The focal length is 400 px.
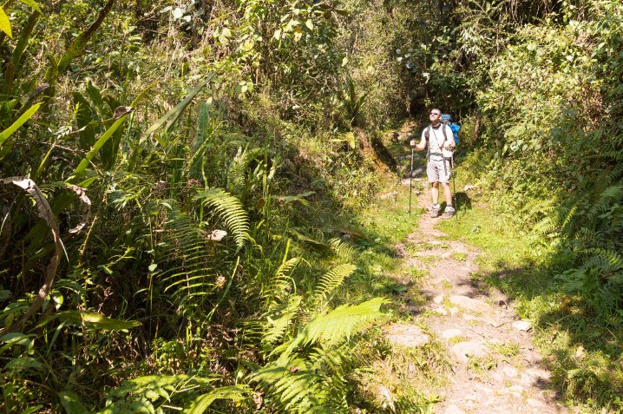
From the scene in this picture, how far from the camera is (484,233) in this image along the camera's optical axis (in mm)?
7132

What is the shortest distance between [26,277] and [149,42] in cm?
736

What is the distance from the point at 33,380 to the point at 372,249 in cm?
484

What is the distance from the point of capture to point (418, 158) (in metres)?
13.1

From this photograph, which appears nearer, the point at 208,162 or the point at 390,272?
the point at 208,162

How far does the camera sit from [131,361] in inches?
97.5

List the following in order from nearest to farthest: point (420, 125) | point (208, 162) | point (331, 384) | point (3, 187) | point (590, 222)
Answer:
1. point (3, 187)
2. point (331, 384)
3. point (208, 162)
4. point (590, 222)
5. point (420, 125)

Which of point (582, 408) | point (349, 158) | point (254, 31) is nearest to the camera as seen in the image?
point (582, 408)

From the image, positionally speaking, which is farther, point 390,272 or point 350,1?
point 350,1

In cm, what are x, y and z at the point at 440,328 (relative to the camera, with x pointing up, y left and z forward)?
(-131, -139, 436)

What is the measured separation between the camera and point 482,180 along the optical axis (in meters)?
9.34

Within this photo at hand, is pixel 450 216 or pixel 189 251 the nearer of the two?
pixel 189 251

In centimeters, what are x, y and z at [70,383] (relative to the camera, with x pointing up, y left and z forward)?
(-92, 126, 211)

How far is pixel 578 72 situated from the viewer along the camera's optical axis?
21.5 ft

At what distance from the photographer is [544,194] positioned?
23.0ft

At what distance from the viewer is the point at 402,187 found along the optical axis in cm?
1020

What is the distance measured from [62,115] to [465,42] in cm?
1128

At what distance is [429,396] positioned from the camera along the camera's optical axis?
10.8 ft

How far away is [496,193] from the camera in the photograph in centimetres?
845

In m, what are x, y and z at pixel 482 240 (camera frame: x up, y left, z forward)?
(-0.57, -2.91, 6.87)

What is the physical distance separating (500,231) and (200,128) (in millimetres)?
5579

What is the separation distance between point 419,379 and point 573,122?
5221mm

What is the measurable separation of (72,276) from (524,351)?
4082mm
